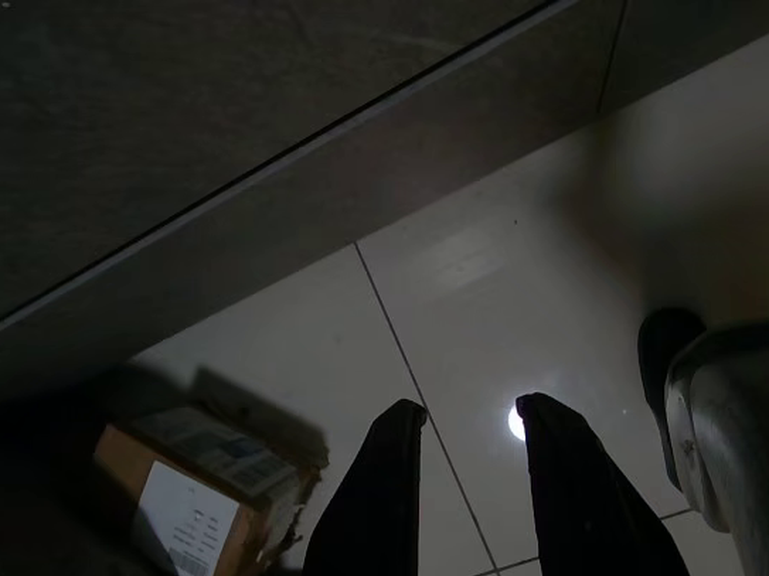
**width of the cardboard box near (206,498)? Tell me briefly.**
224mm, roughly.

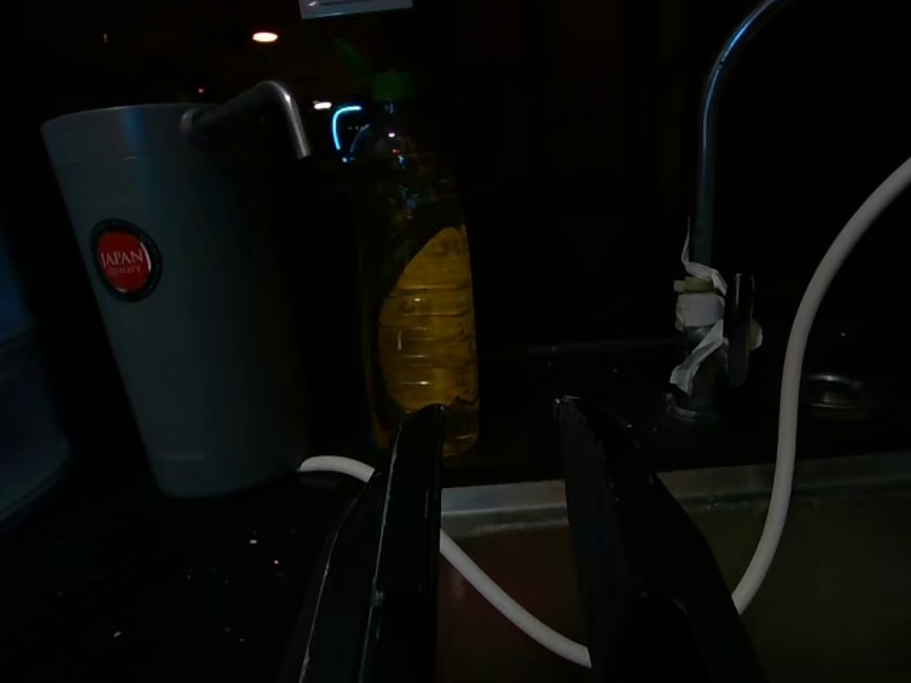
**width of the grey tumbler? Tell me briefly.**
114mm, roughly.

